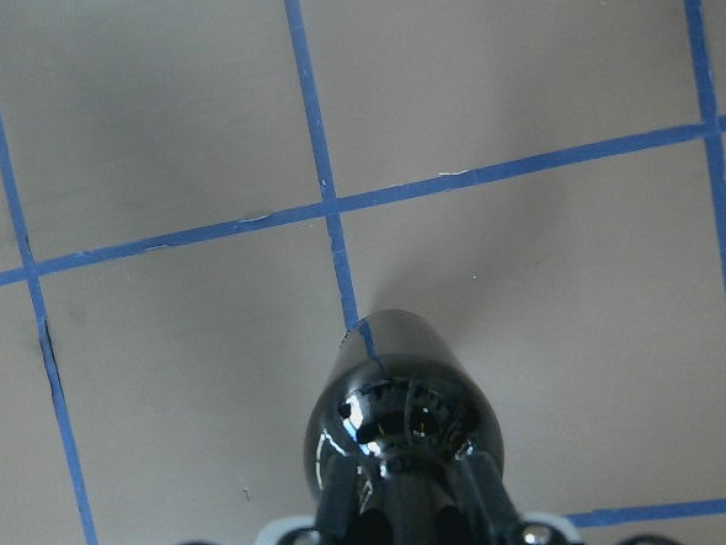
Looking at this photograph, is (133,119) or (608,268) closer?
(608,268)

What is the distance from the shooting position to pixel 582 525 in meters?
0.377

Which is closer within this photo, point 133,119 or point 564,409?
point 564,409

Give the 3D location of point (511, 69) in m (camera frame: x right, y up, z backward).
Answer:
(0.094, 0.128, -0.359)

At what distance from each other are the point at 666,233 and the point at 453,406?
9.19 inches

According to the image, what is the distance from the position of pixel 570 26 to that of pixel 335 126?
0.160 metres

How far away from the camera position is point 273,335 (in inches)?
15.97

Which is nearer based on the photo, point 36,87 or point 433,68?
point 433,68

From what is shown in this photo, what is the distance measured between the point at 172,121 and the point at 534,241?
0.864 feet

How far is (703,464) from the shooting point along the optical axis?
0.359 m

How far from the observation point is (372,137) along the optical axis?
380mm

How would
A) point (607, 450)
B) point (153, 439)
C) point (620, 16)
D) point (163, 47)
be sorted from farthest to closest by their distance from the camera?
point (153, 439) → point (163, 47) → point (607, 450) → point (620, 16)

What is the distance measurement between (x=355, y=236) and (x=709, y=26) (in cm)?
25.1

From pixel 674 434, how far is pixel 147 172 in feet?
1.314

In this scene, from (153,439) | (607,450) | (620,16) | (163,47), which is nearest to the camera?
(620,16)

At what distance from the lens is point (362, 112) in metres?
0.379

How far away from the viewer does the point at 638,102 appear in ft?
1.139

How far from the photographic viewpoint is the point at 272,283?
1.319 feet

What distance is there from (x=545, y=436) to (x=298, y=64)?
0.299 m

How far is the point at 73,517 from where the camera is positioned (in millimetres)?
451

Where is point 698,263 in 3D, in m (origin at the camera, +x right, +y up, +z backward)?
(0.208, 0.005, -0.349)

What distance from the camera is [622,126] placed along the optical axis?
0.350 m

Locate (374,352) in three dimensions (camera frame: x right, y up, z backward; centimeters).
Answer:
(0.5, -3.2, -22.8)
